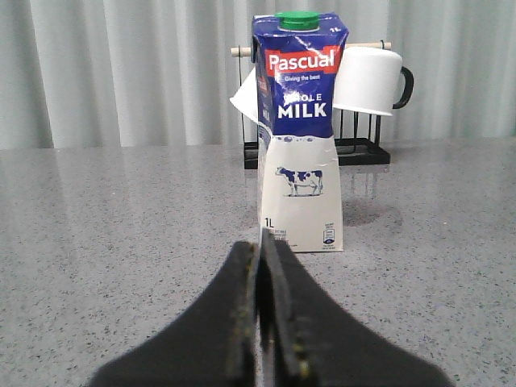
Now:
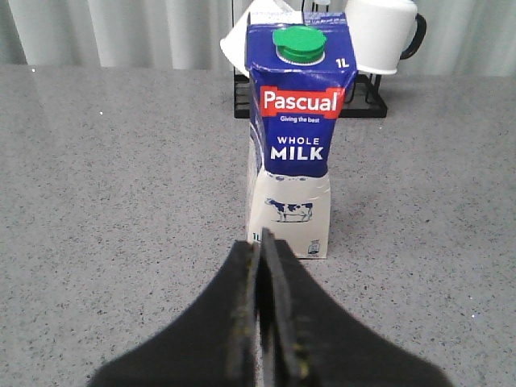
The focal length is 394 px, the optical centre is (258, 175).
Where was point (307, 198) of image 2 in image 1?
[316, 164]
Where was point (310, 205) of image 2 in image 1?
[320, 174]
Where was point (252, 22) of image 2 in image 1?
[257, 18]
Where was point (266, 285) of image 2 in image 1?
on the gripper
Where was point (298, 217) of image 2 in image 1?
[309, 189]
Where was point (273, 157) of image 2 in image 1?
[280, 116]
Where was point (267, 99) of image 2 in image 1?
[272, 62]
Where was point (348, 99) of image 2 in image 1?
[352, 153]
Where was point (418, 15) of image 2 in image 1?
[405, 68]
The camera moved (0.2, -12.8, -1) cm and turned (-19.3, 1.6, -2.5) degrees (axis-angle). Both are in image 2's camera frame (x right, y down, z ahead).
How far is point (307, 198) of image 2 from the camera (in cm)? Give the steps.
Match in image 1: (316, 164)
Lens distortion: small
Without the rotation = (316, 164) rotated by (19.3, -1.6, 2.5) degrees = (312, 27)
Parallax in y = 27 − 198 = -171 px
Pixels from centre = 27 − 175 = -148 px
Depth = (focal length × move down − pixels from centre × move ahead) ÷ parallax = (394 × (-12.8) − (-148) × (-1)) ÷ (-171) = (-5043.2 − 148) ÷ (-171) = -5191.2 ÷ (-171) = 30.4 cm
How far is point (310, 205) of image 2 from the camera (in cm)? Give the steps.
Match in image 1: (320, 174)
Lens distortion: small
Without the rotation = (320, 174) rotated by (19.3, -1.6, 2.5) degrees = (315, 39)
Parallax in y = 39 − 205 = -166 px
Pixels from centre = 39 − 175 = -136 px
Depth = (focal length × move down − pixels from centre × move ahead) ÷ parallax = (394 × (-12.8) − (-136) × (-1)) ÷ (-166) = (-5043.2 − 136) ÷ (-166) = -5179.2 ÷ (-166) = 31.2 cm
